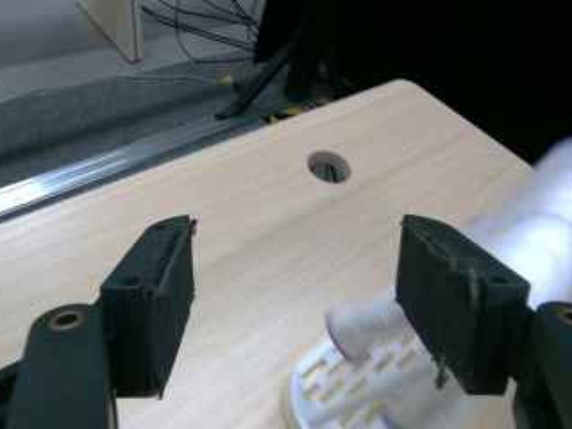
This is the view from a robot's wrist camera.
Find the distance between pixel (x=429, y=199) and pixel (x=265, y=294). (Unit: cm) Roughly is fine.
Just about 22 centimetres.

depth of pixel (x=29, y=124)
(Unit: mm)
Estimated at 1187 millimetres.

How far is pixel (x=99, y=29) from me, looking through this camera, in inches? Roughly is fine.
Its depth is about 63 inches.

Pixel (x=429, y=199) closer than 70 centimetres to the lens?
Yes.

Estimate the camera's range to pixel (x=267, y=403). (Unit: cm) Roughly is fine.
It's about 26 centimetres away.

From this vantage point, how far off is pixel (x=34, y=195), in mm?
Roughly 1018 millimetres.

